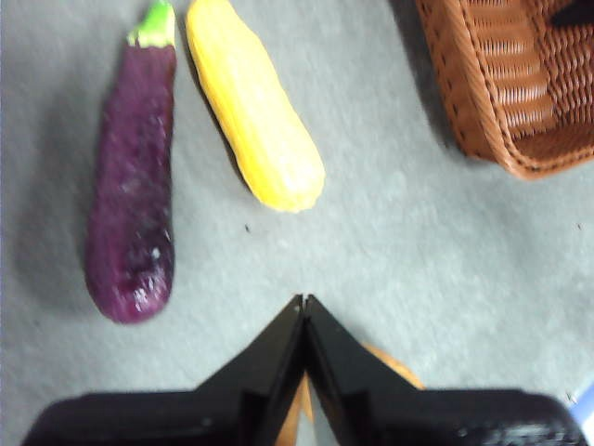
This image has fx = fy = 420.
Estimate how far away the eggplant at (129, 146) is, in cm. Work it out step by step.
Physical span ≈ 15.3 cm
Endpoints: (128, 323), (131, 33)
Span in pixels = √((131 − 128)² + (323 − 33)²) = 290 px
Depth = focal length × physical span ÷ span in pixels = 420 × 15.3 ÷ 290 = 22.2 cm
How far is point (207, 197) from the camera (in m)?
0.254
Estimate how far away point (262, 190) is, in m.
0.244
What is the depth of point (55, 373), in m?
0.205
